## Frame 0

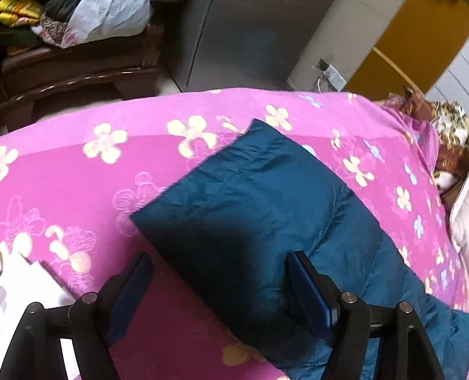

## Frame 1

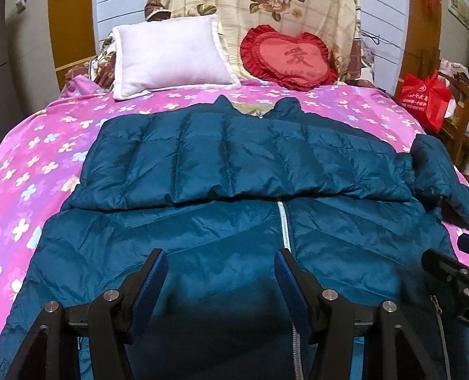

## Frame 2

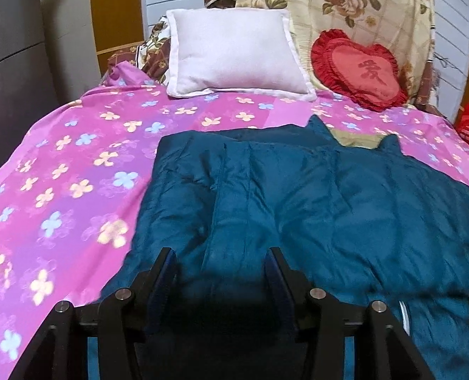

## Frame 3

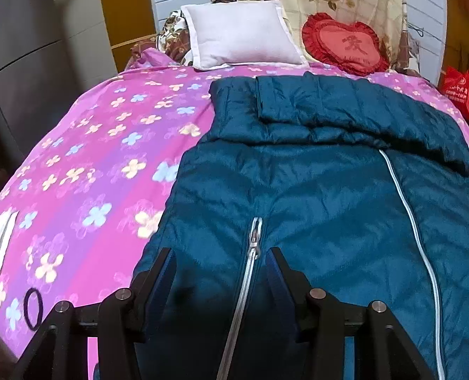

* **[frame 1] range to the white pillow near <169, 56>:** 58.3 centimeters
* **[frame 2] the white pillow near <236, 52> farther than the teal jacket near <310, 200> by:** 33.9 centimeters
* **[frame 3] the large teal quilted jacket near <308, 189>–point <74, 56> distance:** 173.8 centimeters
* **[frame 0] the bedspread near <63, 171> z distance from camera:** 11.6 centimeters
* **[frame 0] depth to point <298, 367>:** 9.7 centimeters
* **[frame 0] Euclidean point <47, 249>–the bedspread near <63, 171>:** 5.7 centimeters
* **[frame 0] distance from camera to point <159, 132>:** 16.2 centimeters
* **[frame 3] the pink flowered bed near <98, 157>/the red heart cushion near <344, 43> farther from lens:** the red heart cushion
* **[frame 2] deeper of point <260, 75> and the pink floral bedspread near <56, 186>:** point <260, 75>
